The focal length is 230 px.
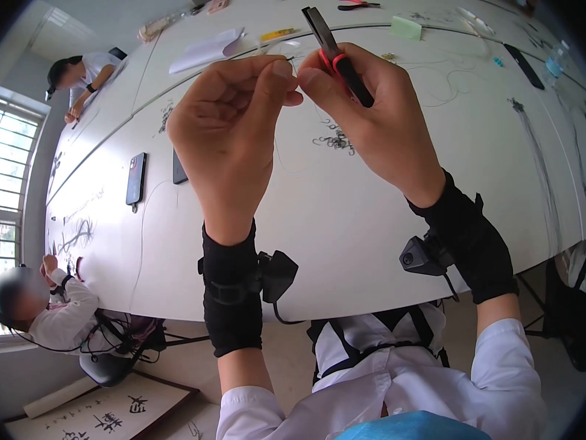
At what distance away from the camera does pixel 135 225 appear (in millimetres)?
453

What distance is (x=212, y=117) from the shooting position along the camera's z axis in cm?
12.5

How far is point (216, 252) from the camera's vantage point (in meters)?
0.189

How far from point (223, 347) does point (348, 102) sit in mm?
318

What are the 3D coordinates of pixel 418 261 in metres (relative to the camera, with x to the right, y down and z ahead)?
(0.121, 0.039, 0.189)

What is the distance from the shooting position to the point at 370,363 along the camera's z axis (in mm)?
343

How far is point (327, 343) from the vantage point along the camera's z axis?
46.6cm

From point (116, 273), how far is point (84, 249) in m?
0.288

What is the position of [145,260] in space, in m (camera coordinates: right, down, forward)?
(-0.343, 0.090, 0.434)

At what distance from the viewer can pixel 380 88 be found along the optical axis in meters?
0.122

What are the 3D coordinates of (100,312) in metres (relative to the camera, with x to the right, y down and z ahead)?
(-0.761, 0.354, 0.580)

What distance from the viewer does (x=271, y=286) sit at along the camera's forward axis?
0.236m

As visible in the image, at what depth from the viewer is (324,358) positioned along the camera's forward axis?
0.462 metres

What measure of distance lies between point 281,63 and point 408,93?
3.38 inches

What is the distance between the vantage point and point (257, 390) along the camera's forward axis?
206 millimetres
